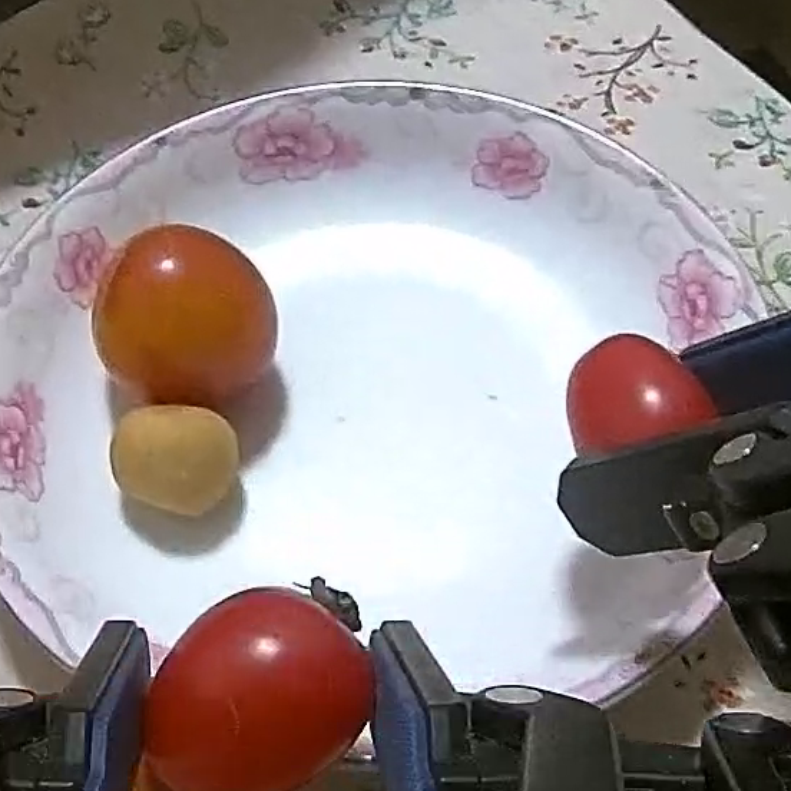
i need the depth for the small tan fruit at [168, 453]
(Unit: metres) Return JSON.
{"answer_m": 0.222}

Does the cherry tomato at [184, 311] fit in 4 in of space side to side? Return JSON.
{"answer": true}

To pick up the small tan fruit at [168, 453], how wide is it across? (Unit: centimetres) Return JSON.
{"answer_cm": 2.7}

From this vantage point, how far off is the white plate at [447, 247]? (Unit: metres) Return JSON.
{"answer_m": 0.274}

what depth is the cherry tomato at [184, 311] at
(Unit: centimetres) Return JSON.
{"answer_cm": 22.8}

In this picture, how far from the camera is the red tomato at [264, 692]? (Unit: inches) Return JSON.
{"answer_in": 5.6}

